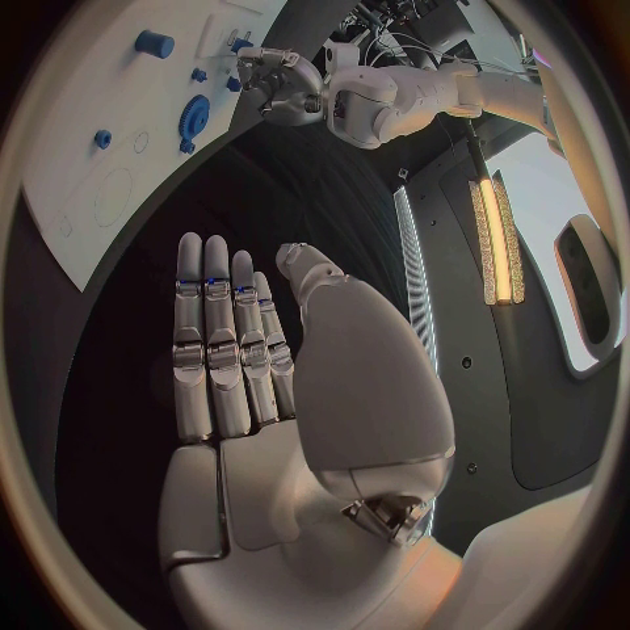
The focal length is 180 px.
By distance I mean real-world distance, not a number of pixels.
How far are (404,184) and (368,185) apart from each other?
4.208ft

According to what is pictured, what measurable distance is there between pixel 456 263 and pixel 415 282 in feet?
1.518

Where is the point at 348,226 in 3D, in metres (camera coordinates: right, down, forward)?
(0.283, -0.523, 1.221)

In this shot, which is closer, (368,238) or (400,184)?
(368,238)

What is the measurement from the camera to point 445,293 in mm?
1359

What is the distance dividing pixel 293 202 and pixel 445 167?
8.323 ft

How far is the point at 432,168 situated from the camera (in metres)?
1.999

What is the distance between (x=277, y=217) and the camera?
2.512 feet

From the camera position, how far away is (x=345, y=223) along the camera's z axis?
3.948ft

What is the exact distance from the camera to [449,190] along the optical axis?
1.612m

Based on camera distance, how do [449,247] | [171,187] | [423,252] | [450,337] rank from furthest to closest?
[423,252] > [449,247] > [450,337] > [171,187]

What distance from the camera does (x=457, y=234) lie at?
55.06 inches

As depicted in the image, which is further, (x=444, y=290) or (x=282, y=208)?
(x=444, y=290)

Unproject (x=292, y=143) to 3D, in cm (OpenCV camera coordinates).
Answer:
(-13.1, -99.9, 105.2)

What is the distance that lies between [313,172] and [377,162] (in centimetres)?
209.5

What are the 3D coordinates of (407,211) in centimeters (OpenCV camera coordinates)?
(144.7, -122.7, 222.2)

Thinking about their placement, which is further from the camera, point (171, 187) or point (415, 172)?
point (415, 172)

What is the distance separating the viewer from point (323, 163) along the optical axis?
1.273 m

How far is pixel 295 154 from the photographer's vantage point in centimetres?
103.9

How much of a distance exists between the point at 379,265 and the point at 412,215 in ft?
4.487

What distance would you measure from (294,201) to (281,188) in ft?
0.303

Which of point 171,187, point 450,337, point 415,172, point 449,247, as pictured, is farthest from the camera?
point 415,172

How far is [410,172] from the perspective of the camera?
92.45 inches
